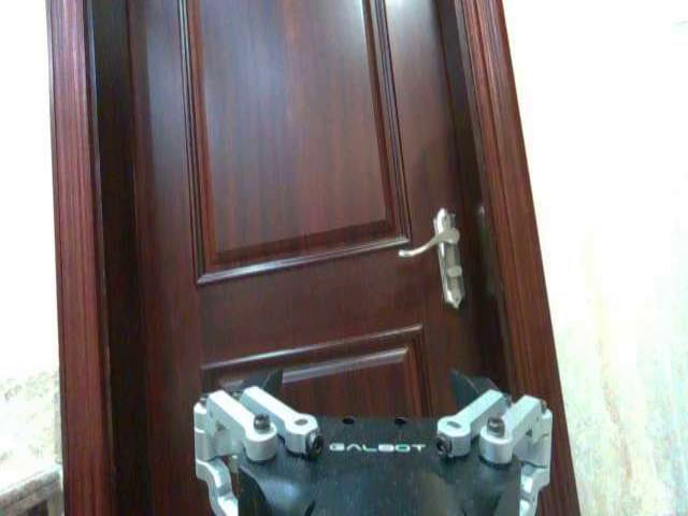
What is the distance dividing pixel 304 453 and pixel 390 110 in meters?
0.673

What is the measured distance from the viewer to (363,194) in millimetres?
713

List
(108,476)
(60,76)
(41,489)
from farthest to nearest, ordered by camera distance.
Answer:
(60,76) > (108,476) > (41,489)

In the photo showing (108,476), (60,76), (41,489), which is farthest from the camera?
(60,76)

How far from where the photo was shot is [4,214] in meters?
0.652

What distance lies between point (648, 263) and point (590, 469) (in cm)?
27.1

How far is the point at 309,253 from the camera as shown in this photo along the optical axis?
0.707 metres

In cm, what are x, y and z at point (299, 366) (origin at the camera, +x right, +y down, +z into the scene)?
(-9.8, 15.3, 68.8)

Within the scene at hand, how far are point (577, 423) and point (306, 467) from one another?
59.9cm

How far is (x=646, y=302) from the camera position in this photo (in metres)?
0.571

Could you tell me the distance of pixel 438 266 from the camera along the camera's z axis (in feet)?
2.260

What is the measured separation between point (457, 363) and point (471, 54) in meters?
0.427

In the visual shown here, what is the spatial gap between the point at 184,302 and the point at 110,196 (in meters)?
0.203

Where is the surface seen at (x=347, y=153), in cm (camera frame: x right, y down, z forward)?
(-0.3, -16.9, 72.3)

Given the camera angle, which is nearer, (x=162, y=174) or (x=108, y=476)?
(x=108, y=476)

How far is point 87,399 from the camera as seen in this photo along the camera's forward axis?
0.597 m

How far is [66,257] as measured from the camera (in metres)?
0.624

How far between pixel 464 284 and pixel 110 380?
26.00 inches

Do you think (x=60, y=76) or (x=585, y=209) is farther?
(x=60, y=76)

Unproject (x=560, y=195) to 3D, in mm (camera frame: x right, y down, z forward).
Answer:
(362, -86, 596)

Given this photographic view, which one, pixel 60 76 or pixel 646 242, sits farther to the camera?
pixel 60 76

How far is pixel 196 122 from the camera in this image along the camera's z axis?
746 mm

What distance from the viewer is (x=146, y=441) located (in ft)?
2.214
